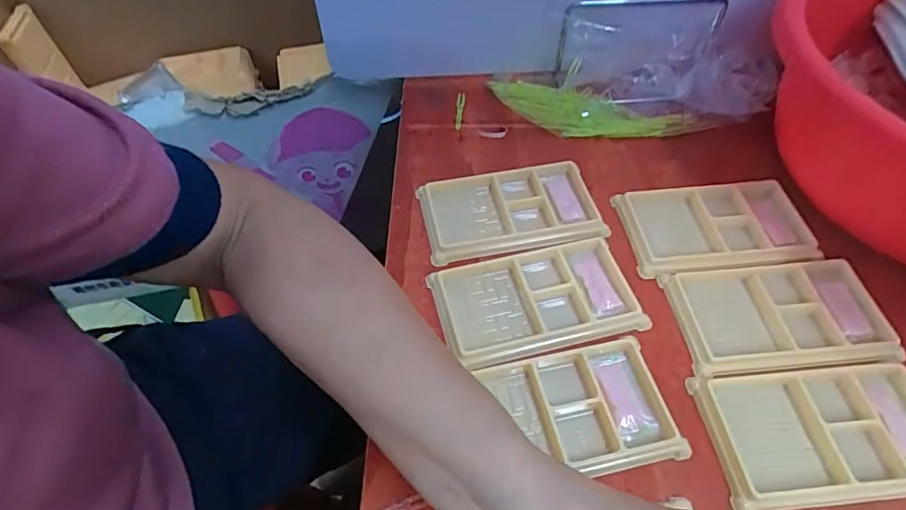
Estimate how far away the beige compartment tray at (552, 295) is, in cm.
36.6
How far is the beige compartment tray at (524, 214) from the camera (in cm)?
41.8
